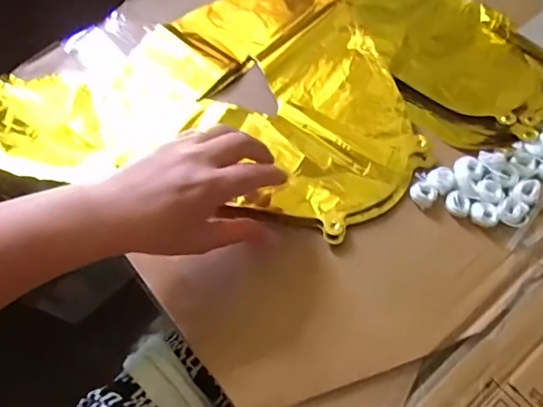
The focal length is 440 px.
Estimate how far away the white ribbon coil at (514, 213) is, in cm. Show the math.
Edges: (499, 207), (527, 219)
Actual span: about 2.5 cm
Span in the image = sqrt((527 - 499)^2 + (219 - 207)^2) = 30 px
Depth = focal length * actual span / span in the image = 440 * 2.5 / 30 = 36.7 cm
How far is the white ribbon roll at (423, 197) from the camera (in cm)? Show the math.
Edges: (414, 183), (433, 205)
Actual span: about 2.4 cm
Span in the image = sqrt((433 - 414)^2 + (205 - 183)^2) = 29 px
Depth = focal length * actual span / span in the image = 440 * 2.4 / 29 = 36.4 cm
